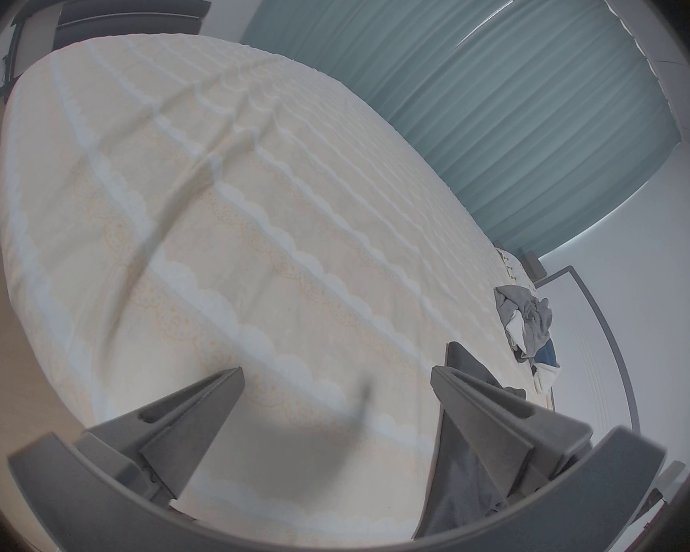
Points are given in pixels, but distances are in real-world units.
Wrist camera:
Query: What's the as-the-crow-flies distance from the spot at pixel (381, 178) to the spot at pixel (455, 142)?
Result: My estimate is 132.8 centimetres.
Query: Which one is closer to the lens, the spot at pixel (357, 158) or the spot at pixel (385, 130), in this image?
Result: That would be the spot at pixel (357, 158).
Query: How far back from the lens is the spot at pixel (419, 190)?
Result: Looks like 51.0 centimetres.
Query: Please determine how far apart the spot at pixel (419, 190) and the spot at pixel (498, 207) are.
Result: Estimated: 131.3 centimetres.
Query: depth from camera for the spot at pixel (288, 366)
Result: Depth: 11.2 centimetres.
